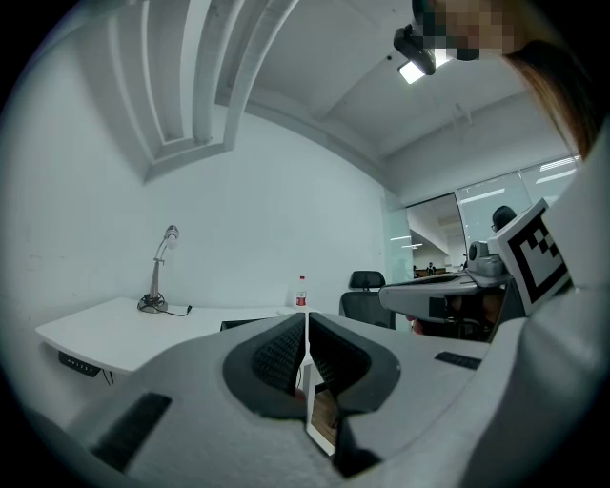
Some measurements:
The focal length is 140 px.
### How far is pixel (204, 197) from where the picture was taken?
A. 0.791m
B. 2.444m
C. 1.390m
A

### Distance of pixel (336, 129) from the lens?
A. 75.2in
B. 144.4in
A

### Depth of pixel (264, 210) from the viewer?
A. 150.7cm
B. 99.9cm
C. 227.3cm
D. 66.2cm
B

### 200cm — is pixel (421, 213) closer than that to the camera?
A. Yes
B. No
B

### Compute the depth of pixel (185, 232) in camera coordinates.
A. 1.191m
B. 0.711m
B

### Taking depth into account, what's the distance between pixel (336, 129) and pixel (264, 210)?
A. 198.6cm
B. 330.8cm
A

